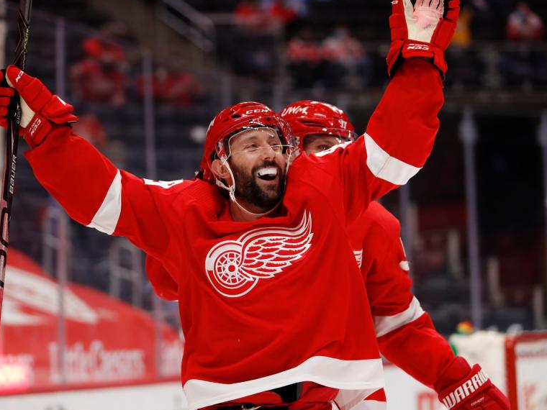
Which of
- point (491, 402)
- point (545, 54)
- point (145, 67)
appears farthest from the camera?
point (545, 54)

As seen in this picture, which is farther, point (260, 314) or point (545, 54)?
point (545, 54)

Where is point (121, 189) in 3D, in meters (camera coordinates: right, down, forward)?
(-0.35, -0.04, 4.42)

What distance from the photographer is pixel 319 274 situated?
4.11 m

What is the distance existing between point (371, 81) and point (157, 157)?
16.9ft

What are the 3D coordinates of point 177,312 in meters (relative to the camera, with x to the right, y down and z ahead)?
(-0.55, 0.61, 11.03)

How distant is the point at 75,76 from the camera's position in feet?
33.1

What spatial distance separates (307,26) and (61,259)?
1022cm

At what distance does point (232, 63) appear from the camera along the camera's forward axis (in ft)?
52.1

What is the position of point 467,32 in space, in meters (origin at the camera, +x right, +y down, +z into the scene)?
(1.85, -1.65, 18.50)

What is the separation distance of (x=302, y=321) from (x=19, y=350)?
477 cm

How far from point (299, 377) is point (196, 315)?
0.33 m

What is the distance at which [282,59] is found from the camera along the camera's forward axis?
16179mm

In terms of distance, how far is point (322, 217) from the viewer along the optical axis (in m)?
4.15

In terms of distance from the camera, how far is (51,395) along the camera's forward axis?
22.6 ft

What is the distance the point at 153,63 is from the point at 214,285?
7243 millimetres

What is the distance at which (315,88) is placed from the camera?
52.9 feet

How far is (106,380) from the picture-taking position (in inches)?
387

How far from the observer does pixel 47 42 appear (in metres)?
9.47

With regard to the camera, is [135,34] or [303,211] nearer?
[303,211]

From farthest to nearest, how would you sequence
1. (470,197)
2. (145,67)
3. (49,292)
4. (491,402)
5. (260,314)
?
(470,197)
(145,67)
(49,292)
(491,402)
(260,314)

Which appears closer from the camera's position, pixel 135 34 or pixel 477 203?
pixel 477 203

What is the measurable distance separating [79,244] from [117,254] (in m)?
0.62
